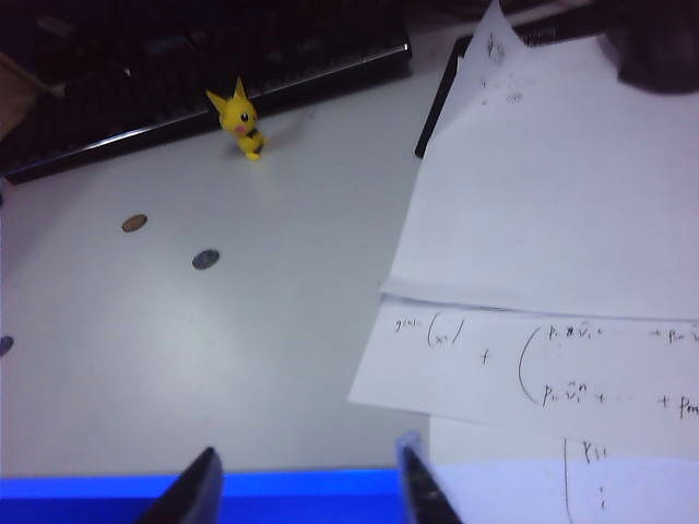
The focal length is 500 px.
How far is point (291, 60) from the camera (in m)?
0.47
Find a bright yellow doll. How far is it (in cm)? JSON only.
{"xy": [241, 122], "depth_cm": 40.6}
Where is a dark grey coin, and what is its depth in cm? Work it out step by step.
Position in the image: (206, 258)
Edges: (192, 266), (219, 252)
Size in the image = sqrt((219 - 192)**2 + (266 - 252)**2) = 30 px
Physical size ~ 2.0 cm
Depth = focal length * physical size / size in the image = 500 * 2.0 / 30 = 33.3 cm
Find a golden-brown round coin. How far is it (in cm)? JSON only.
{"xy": [135, 224], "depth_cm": 39.9}
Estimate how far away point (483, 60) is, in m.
0.40
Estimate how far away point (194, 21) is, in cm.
61.2
